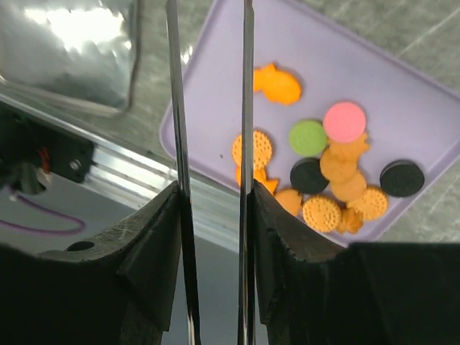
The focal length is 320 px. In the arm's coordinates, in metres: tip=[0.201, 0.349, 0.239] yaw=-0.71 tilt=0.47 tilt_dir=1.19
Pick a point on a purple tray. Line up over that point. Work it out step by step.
Purple tray: at (420, 122)
Where the gripper would land: (258, 84)
Offset right in the picture ≈ 0.175 m
Offset up in the picture ≈ -0.038 m
Picture right, in the arm's axes = (cos(yaw), sin(yaw)) = (cos(-0.71), sin(-0.71)) = (0.758, -0.652)
Picture up, in the arm's axes = (-sin(yaw), cos(yaw)) = (0.652, 0.758)
Move = offset right · picture right + offset up · picture up = 0.175 · (0.758, -0.652) + (-0.038) · (0.652, 0.758) = (0.108, -0.143) m
Target = tip + move = (0.201, 0.349) + (0.108, -0.143) = (0.309, 0.206) m
Length of the move = √(0.108² + (-0.143)²) = 0.179 m
Lined up to begin with (within 0.02 m)? 0.179 ≥ 0.02, so no
